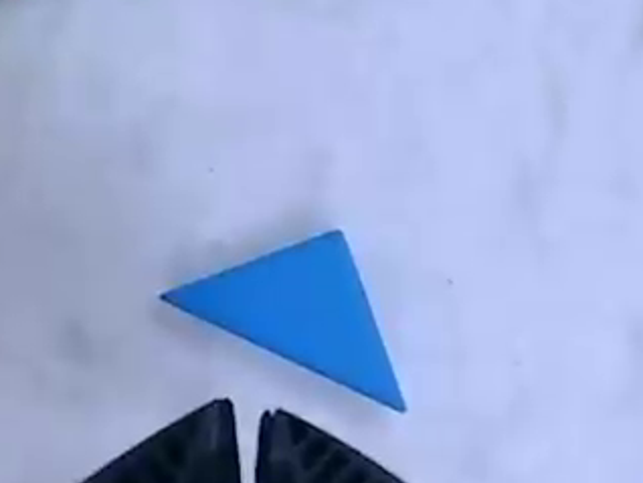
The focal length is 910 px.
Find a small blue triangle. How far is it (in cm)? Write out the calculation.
Location: (294, 302)
Endpoints: (282, 355), (340, 232)
Span in the image = √((340 - 282)² + (355 - 232)²) = 136 px
True span ≈ 2.4 cm
Distance = focal length · true span / span in the image = 910 · 2.4 / 136 = 16.1 cm
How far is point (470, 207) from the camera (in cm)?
16.7
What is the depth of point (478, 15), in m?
0.166
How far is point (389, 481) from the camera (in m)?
0.116
